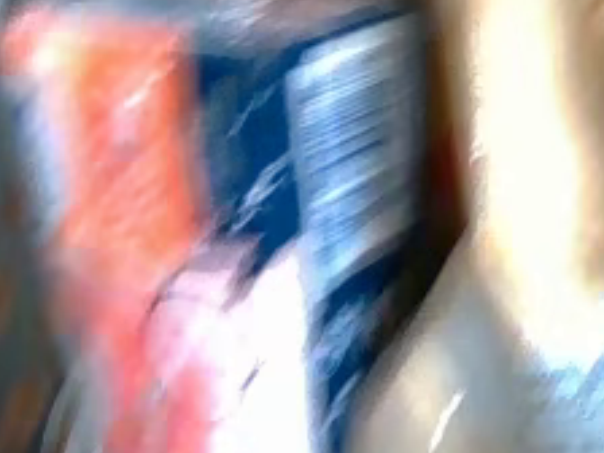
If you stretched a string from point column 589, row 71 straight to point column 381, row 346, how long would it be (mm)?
72
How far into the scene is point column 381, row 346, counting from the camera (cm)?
18.0
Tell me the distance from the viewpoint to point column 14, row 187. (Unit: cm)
25.5
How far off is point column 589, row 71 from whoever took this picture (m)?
0.135
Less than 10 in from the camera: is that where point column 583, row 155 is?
yes
